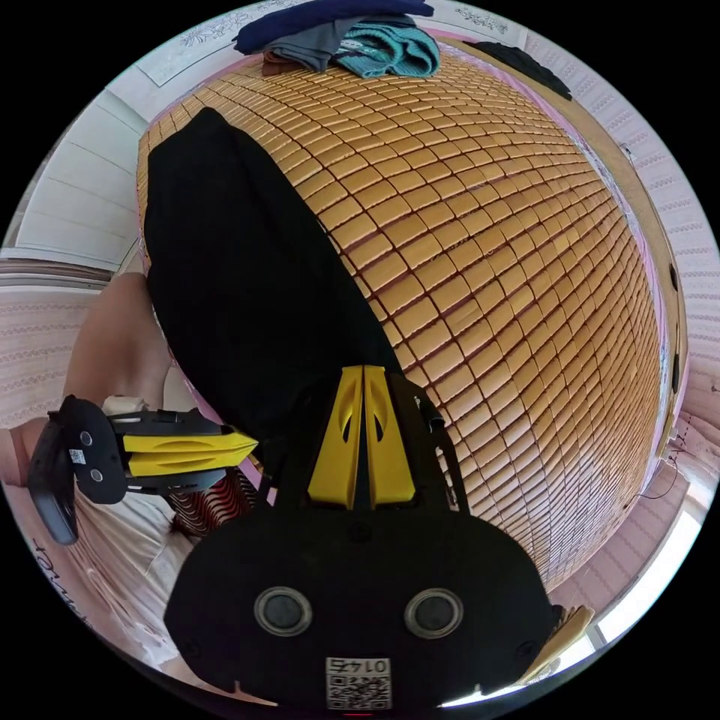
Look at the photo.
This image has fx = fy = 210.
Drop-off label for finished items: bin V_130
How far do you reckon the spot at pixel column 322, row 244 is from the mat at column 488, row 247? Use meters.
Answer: 0.182
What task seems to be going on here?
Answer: Someone seems to be using two hand-held grippers to handle or fold laundry on a bed.
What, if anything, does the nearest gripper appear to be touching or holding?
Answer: Its yellow tips appear to be at the edge of a black piece of cloth.
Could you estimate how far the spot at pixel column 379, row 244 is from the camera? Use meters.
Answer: 0.187
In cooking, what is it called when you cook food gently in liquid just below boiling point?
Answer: Simmering
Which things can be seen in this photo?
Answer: A tan tiled mat, a black piece of cloth, a pile of folded fabrics, two grippers with yellow jaws and part of a person.
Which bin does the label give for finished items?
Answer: Bin V_130
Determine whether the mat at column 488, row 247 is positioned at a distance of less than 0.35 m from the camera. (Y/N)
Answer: Y
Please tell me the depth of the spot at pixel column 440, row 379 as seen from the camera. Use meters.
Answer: 0.207
